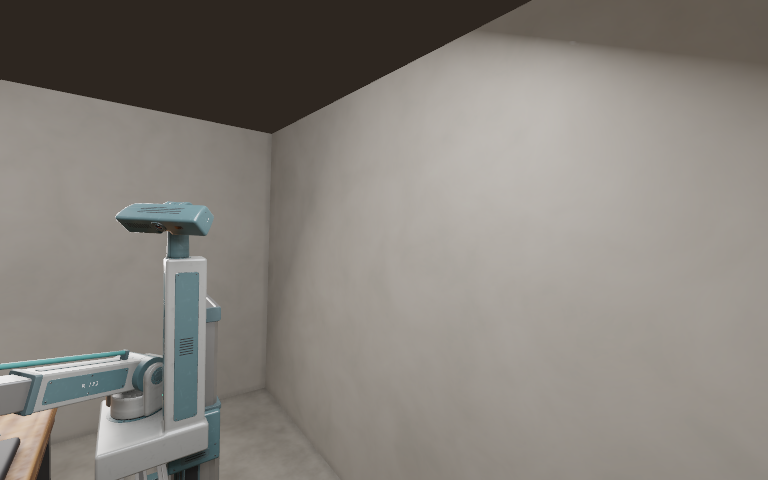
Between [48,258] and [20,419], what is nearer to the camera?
[20,419]

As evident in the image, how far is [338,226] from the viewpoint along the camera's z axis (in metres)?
2.042

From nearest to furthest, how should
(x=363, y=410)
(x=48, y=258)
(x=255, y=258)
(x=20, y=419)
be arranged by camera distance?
1. (x=20, y=419)
2. (x=363, y=410)
3. (x=48, y=258)
4. (x=255, y=258)

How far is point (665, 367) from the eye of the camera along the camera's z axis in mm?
814

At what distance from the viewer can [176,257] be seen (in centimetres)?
100.8

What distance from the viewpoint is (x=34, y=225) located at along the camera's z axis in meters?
2.087

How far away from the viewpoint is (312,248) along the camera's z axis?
2.319 m

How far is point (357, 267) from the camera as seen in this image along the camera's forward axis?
6.158 feet

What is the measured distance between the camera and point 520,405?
1.109 meters

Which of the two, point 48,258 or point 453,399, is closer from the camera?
point 453,399

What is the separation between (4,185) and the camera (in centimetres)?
199.8

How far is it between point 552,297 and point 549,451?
0.478 metres

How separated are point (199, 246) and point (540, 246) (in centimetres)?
253.8

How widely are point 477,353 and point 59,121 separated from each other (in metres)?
2.827

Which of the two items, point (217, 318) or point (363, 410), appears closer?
point (217, 318)

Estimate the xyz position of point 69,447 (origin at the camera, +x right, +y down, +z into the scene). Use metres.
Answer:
(-2.061, 1.360, 2.187)

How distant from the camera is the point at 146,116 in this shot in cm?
239.6

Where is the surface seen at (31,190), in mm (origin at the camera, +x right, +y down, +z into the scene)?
(-2185, -307, 2069)

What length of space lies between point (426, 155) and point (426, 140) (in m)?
0.065

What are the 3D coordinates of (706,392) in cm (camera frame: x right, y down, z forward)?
(73.2, 34.6, 75.7)

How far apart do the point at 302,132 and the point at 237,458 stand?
7.374 feet

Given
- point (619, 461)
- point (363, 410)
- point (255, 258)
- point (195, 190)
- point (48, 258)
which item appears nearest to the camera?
point (619, 461)

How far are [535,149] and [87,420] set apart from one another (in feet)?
10.548
